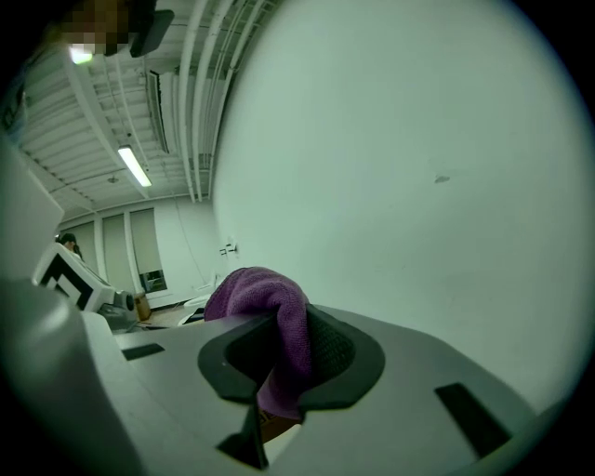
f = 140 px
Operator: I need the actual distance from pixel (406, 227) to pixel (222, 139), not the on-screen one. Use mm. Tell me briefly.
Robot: Estimated: 2114 millimetres.
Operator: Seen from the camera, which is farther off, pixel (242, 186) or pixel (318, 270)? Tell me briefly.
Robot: Looks like pixel (242, 186).
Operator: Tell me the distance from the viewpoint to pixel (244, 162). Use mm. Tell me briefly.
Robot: Depth: 930 millimetres.
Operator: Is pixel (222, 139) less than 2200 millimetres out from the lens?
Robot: Yes.
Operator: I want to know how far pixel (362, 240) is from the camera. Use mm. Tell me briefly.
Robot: 322 millimetres.
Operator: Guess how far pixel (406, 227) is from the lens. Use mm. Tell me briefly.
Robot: Around 233 millimetres.
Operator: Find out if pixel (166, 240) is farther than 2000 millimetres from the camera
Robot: Yes.
